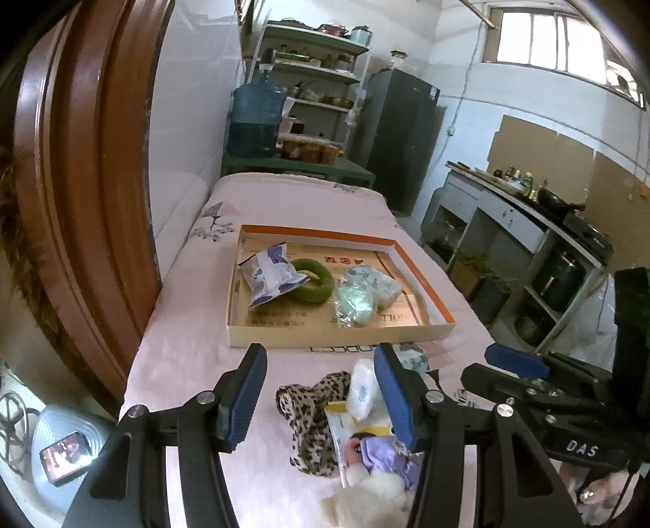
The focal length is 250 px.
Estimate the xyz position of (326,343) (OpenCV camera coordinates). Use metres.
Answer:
(0.004, 0.067, 0.275)

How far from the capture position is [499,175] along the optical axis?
1.452 metres

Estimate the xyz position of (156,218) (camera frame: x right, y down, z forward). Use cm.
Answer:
(-21.2, -8.4, 26.0)

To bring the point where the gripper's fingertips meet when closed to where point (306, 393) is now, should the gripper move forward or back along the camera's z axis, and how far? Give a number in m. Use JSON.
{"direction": "forward", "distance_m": 0.066}

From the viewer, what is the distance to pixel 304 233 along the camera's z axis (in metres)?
0.435

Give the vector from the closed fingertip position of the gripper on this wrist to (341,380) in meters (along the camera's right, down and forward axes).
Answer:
(0.018, 0.059, 0.099)

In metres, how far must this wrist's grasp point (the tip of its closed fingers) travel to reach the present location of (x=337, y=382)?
0.115

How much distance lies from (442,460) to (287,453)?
0.557 ft

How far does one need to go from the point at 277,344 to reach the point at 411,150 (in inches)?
98.94

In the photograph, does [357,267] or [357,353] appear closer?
[357,353]

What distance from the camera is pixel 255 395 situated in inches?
3.73

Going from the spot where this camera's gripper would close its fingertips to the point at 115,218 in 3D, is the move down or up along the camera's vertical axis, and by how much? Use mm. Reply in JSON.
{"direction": "up", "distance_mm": 94}

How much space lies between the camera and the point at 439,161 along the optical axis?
2125 mm

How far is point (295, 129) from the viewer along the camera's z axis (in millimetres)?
1962

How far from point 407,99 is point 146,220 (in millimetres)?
2424

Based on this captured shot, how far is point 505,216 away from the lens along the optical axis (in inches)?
41.55

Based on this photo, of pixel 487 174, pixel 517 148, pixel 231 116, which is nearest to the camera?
pixel 231 116

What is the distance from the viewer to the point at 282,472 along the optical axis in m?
0.158

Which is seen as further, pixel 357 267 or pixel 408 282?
pixel 408 282

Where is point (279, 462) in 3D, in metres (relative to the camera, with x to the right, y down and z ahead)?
(-0.035, 0.147, 0.165)

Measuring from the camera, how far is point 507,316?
1.135m

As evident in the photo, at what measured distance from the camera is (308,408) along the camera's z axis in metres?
0.182

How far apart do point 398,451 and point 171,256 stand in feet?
1.278

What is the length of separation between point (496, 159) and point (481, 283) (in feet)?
3.652

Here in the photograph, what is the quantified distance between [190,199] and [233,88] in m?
0.874

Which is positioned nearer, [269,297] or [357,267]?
[269,297]

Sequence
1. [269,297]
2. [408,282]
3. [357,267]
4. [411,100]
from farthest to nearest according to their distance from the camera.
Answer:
1. [411,100]
2. [408,282]
3. [357,267]
4. [269,297]
